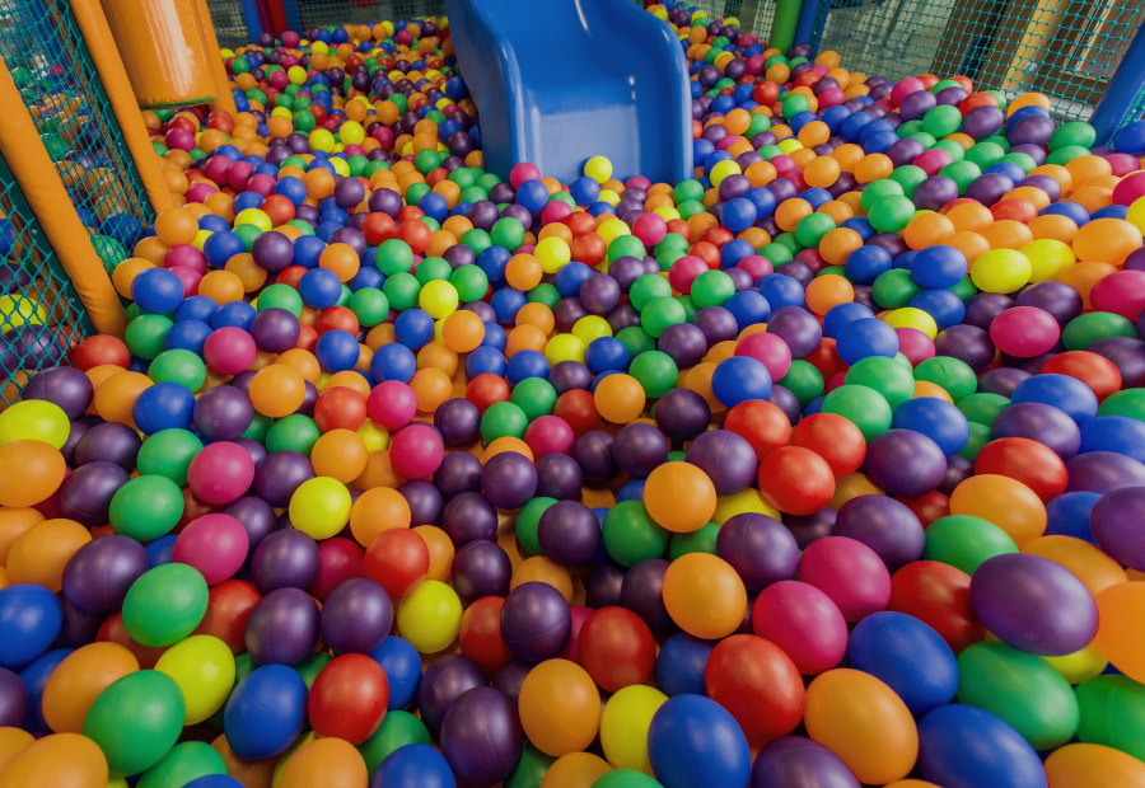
Query: What's the actual width across the yellow ball located at x=200, y=674 in cm?
Result: 5.8
Query: the blue ball located at x=906, y=660, width
Report lengths in cm.
Result: 7.1
Query: Compute the norm of the vector from the purple ball located at x=1033, y=604 to the pink ball located at x=847, y=575. Report lengths in cm.
Result: 10.3
Query: What's the distance between the blue ball located at x=906, y=660 and the red ball located at x=756, y=686 in cm?
Result: 8.9
Query: Longest side of the red ball located at x=756, y=686 — how long in cm?
Result: 6.8
